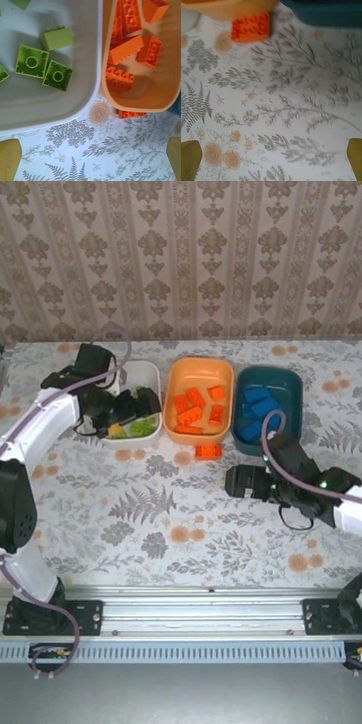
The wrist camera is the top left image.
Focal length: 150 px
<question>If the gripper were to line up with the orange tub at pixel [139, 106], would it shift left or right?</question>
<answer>right</answer>
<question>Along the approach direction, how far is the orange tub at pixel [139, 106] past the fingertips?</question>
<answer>11.6 cm</answer>
